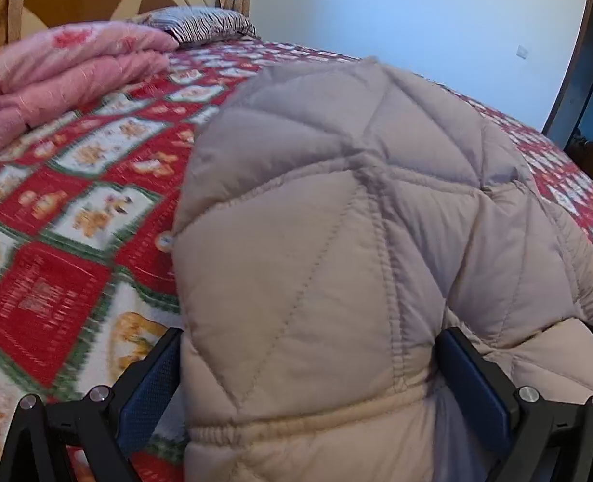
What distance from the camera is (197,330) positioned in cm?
9.4

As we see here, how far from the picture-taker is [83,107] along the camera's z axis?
0.390 m

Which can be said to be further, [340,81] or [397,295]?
[340,81]

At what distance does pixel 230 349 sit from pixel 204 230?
4.6 cm

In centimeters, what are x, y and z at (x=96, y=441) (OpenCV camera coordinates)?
(-4.6, 4.5, 4.4)

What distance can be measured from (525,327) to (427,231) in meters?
0.064

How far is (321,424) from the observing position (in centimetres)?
7.9

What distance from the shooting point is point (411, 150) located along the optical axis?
11.8 cm

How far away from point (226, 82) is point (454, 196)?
22.08 inches

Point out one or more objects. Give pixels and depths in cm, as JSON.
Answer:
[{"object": "beige quilted jacket", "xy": [357, 226], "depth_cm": 10.0}]

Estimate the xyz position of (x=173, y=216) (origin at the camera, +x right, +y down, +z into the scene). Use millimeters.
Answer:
(-98, -20, 222)

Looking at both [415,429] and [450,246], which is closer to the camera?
[415,429]

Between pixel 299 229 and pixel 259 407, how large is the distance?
0.058m

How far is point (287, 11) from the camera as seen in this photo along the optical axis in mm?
1642

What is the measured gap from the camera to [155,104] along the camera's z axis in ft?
1.356

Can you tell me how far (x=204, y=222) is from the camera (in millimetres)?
112

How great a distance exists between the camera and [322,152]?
111mm
